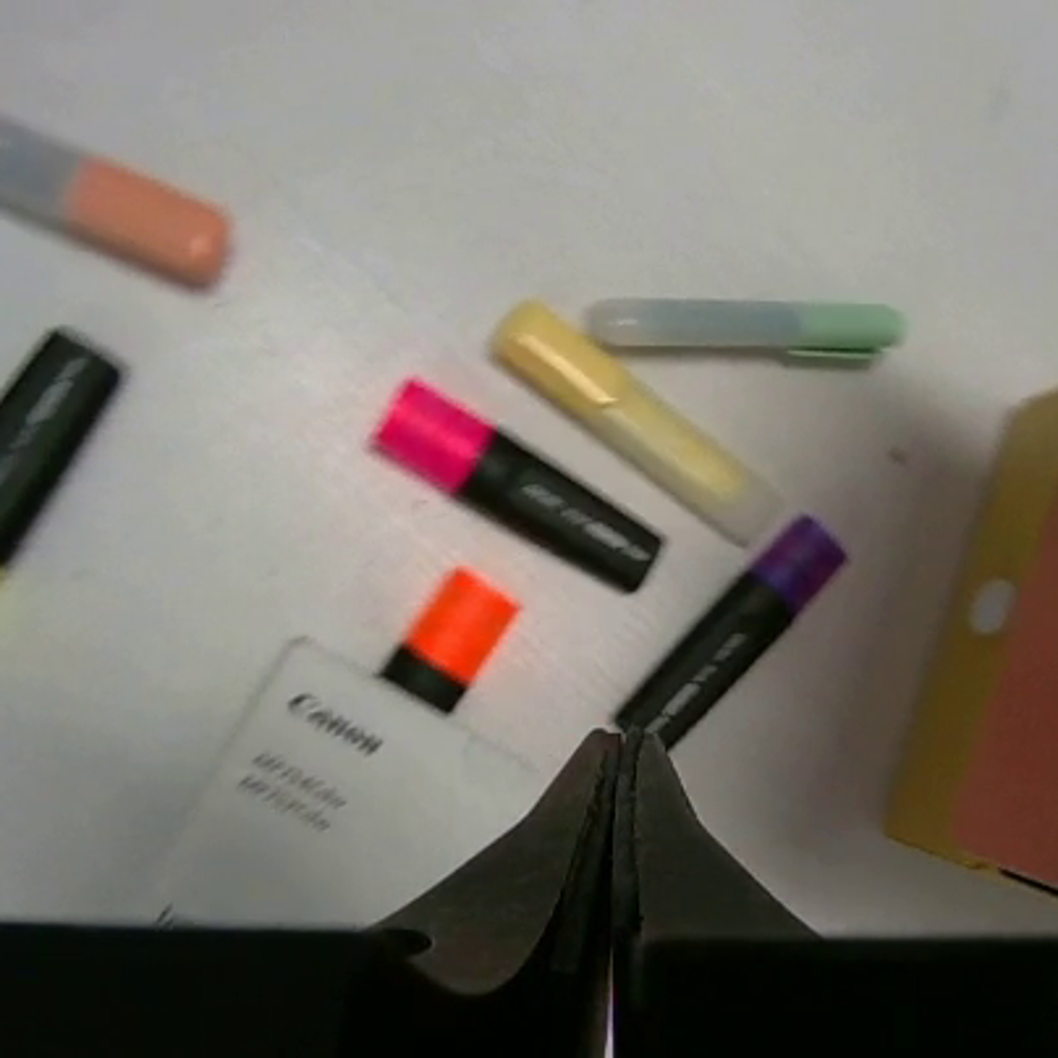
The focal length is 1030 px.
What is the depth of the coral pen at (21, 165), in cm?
30.1
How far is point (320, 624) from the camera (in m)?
0.340
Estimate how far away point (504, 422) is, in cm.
35.9
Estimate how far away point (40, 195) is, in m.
0.303
